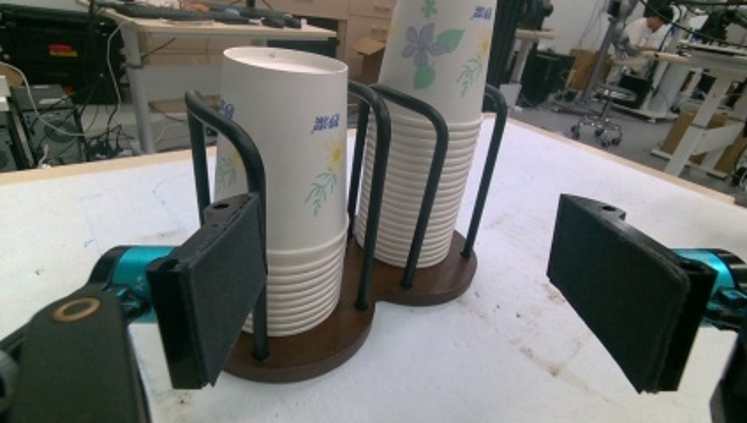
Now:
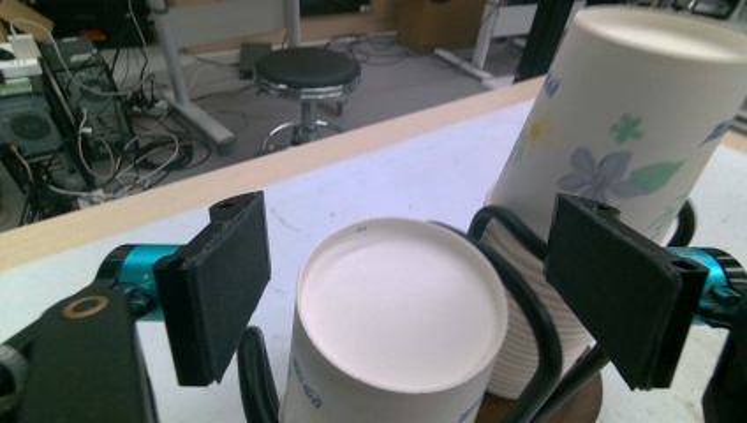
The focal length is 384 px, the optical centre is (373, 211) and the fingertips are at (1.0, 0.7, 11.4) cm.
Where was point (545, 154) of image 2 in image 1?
[395, 39]
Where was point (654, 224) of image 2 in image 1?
[460, 79]
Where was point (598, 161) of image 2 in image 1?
[418, 32]
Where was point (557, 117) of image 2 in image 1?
[398, 14]
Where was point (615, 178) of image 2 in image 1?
[429, 42]
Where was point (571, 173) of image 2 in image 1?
[407, 45]
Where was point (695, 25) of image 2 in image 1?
out of view
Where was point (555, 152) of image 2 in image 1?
[398, 35]
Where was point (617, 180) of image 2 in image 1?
[430, 43]
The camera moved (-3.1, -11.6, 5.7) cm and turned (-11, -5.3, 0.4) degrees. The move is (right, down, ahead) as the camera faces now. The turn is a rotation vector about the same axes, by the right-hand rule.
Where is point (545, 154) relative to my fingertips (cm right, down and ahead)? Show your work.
Match in image 1: (395, 39)
Lens distortion: small
With the camera's turn undone = (395, 39) rotated by (11, 5.3, -0.4) degrees = (434, -62)
Disparity in y = -62 − 154 = -216 px
Pixels from centre = -62 − 211 = -273 px
Depth = (focal length × move down − pixels from centre × move ahead) ÷ disparity = (384 × (-11.6) − (-273) × 5.7) ÷ (-216) = (-4454.4 − (-1556.1)) ÷ (-216) = -2898.3 ÷ (-216) = 13.4 cm
Right of the camera = (x − centre x) × depth ÷ focal length = (545 − 373) × 13.4 ÷ 384 = 6.0 cm
Down from the camera = (y − centre y) × depth ÷ focal length = (154 − 211) × 13.4 ÷ 384 = -2.0 cm
From the fingertips = (right, down, depth) − fingertips = (6.0, -2.0, 13.4) − (1.0, 0.7, 11.4) = (5.0, -2.7, 2.0) cm
Between the fingers? no
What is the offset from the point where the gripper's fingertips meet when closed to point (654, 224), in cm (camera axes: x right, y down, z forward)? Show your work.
Match in image 1: (460, 79)
Lens distortion: small
With the camera's turn undone = (460, 79) rotated by (11, 5.3, -0.4) degrees = (507, -16)
Disparity in y = -16 − 224 = -240 px
Pixels from centre = -16 − 211 = -227 px
Depth = (focal length × move down − pixels from centre × move ahead) ÷ disparity = (384 × (-11.6) − (-227) × 5.7) ÷ (-240) = (-4454.4 − (-1293.9)) ÷ (-240) = -3160.5 ÷ (-240) = 13.2 cm
Right of the camera ≈ 9.8 cm
Down from the camera ≈ 0.5 cm
From the fingertips = (right, down, depth) − fingertips = (9.8, 0.5, 13.2) − (1.0, 0.7, 11.4) = (8.8, -0.2, 1.8) cm
Between the fingers? no
